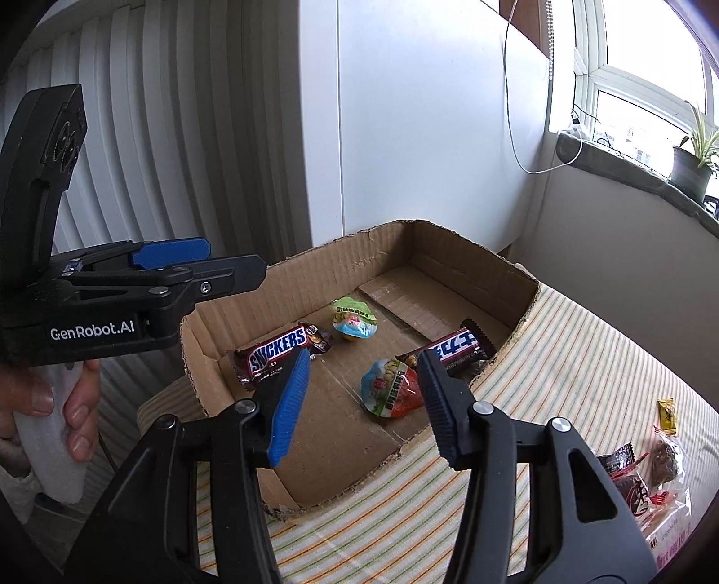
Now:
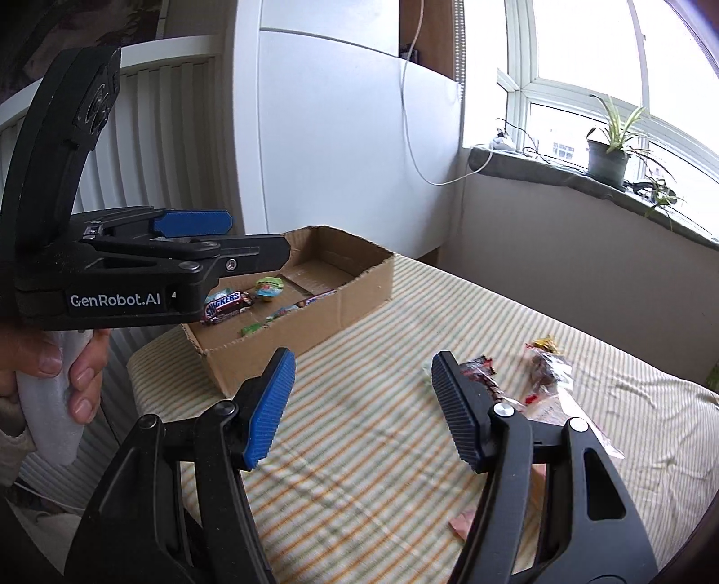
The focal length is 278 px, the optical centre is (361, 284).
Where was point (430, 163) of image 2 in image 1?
[522, 146]
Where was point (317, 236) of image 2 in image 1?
[413, 234]
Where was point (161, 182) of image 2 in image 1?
[179, 148]
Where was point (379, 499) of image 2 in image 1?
out of view
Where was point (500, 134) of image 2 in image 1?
[575, 120]
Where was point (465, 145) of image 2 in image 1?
[552, 129]
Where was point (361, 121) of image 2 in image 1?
[466, 83]
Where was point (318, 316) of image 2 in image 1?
hidden
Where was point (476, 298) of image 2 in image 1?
[604, 339]
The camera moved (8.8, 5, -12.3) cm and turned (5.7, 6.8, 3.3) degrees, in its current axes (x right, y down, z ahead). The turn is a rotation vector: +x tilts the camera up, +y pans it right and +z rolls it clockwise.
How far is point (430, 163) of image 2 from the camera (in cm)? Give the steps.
Match in image 1: (522, 146)
Lens distortion: too large to triangulate
Estimated depth ~ 63.8 cm
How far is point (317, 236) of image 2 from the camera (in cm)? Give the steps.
Match in image 1: (413, 234)
Lens distortion: small
Corrected for the turn = (413, 234) rotated by (-5.7, -6.8, -3.3) degrees = (377, 261)
Disparity in x = 377 - 317 = 60 px
Pixels from centre = 377 - 361 = 16 px
Depth = (focal length * move right - pixels from centre * move ahead) / disparity = (278 * 8.8 - 16 * (-12.3)) / 60 = (2446.4 - (-196.8)) / 60 = 2643.2 / 60 = 44.1 cm
